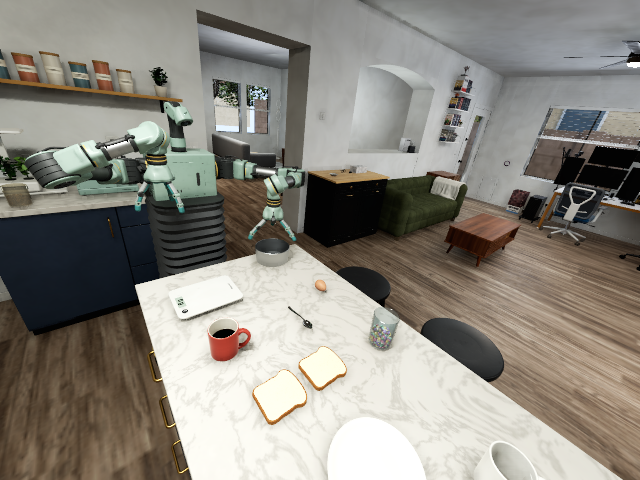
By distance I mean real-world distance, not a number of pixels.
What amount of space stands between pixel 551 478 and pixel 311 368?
56.8 centimetres

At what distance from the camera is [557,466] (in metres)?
0.577

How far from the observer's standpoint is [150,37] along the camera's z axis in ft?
6.394

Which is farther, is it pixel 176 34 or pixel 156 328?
pixel 176 34

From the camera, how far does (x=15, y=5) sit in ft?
5.028

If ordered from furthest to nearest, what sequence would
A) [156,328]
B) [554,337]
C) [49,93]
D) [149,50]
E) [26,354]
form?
1. [554,337]
2. [149,50]
3. [49,93]
4. [26,354]
5. [156,328]

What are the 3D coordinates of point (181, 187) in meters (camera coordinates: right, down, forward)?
(-0.644, -0.244, 1.202)

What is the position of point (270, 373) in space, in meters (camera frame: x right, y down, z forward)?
(-0.135, 0.365, 0.706)

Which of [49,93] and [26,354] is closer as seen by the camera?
[26,354]

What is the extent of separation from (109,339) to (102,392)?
42.8cm

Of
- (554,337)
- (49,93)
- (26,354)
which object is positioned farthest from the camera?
(554,337)

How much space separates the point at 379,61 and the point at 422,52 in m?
0.965

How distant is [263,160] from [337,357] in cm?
587.5

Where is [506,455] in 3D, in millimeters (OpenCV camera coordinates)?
(381, 440, 528)

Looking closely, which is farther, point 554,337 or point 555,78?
point 555,78

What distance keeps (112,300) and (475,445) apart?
7.606ft

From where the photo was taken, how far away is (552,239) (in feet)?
15.119

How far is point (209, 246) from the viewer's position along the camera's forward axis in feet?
4.319

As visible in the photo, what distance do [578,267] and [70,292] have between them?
5.685 meters

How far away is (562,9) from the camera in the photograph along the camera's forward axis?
2.561 metres

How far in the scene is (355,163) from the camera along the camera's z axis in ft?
12.747

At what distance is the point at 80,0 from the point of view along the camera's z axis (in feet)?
5.496

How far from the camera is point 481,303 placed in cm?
264.7
